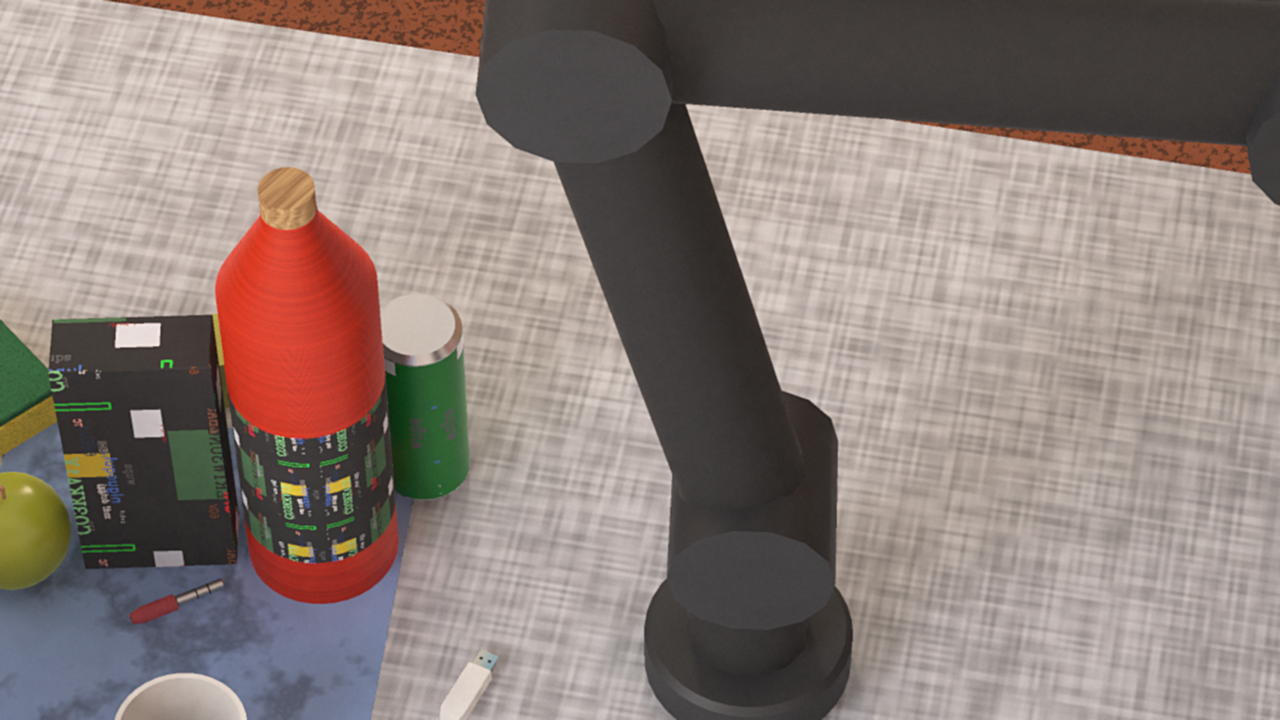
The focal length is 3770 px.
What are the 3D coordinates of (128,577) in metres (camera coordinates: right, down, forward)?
(-0.298, 0.127, 2.200)

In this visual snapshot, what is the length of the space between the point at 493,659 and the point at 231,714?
174 millimetres

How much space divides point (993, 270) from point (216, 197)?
49.3 cm

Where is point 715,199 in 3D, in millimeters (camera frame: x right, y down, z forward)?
(37, -79, 1867)

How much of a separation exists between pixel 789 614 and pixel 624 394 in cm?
28.7

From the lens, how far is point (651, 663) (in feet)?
6.98

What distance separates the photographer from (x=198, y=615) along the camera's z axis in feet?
7.16

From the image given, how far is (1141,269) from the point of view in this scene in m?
2.35

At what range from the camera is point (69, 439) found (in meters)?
2.11

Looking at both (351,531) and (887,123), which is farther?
(887,123)

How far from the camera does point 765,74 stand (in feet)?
5.74

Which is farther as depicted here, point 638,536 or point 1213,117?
point 638,536

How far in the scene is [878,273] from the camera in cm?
235.1

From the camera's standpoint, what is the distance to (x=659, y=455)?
225.9 cm

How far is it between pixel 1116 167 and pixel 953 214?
11.4 cm

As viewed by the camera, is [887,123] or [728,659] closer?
[728,659]

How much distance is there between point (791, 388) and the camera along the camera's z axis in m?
2.29
